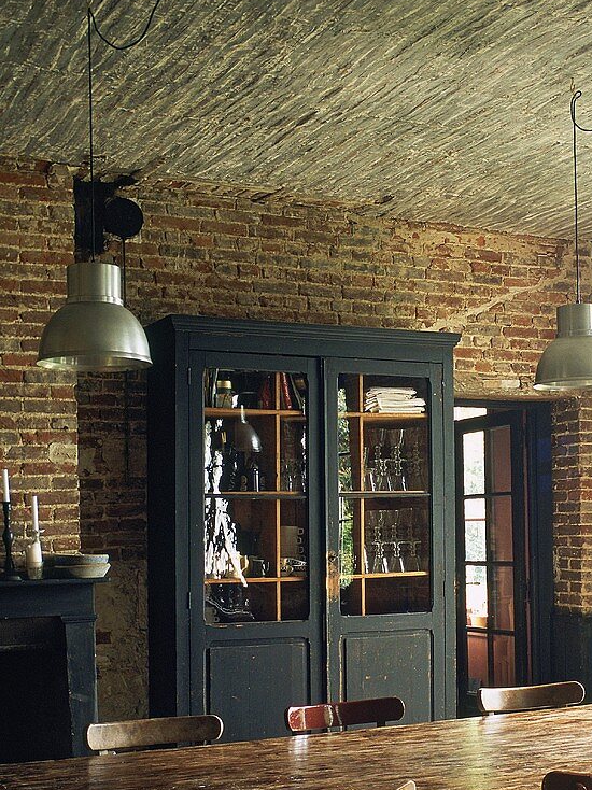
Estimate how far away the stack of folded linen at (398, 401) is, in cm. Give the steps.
Edge pixels: (364, 399), (425, 403)
Real size ≈ 32.6 cm
Size in pixels = √((425 - 364)² + (403 - 399)²) = 61 px
Focal length ≈ 1120 px
Distance = focal length · real size / size in pixels = 1120 · 32.6 / 61 = 598.6 cm
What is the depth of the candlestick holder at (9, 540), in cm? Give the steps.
Edge pixels: (3, 502), (12, 578)
Real size ≈ 33.9 cm
Size in pixels = √((12 - 3)² + (578 - 502)²) = 77 px
Distance = focal length · real size / size in pixels = 1120 · 33.9 / 77 = 493.1 cm
